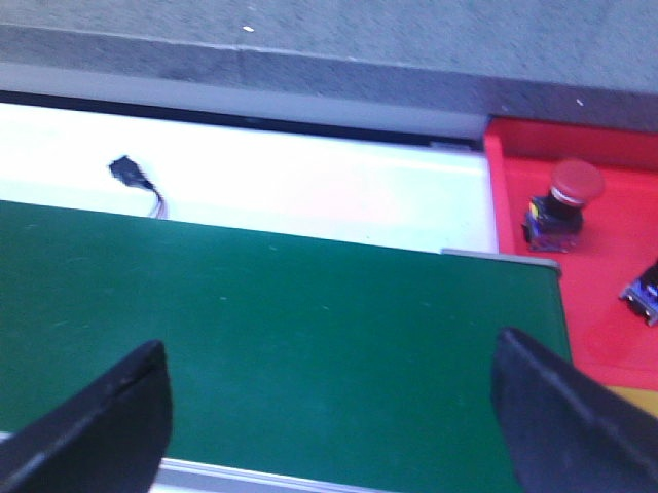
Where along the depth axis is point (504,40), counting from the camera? 43.7 cm
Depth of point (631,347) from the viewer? 36.5 cm
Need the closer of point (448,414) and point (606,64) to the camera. point (448,414)
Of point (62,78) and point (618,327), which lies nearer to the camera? point (618,327)
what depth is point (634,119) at 42.1 cm
